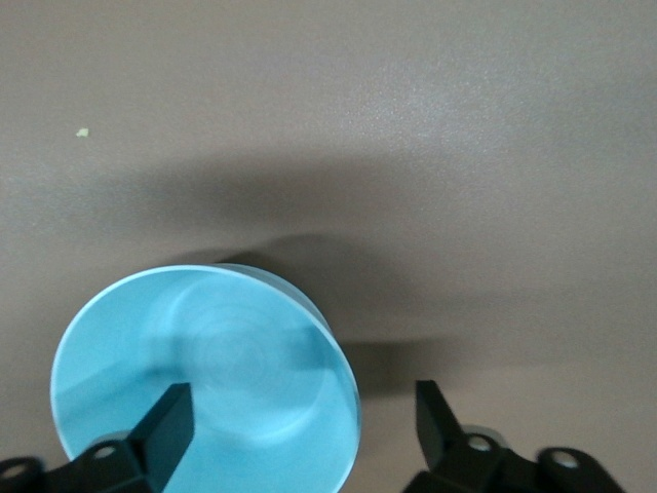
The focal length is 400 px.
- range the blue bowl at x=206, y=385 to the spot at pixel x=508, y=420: 14.9 centimeters
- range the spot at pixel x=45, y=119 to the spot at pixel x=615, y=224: 25.5 centimeters
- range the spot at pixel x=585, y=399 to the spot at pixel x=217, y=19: 23.9 centimeters
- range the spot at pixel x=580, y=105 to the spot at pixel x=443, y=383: 13.6 centimeters
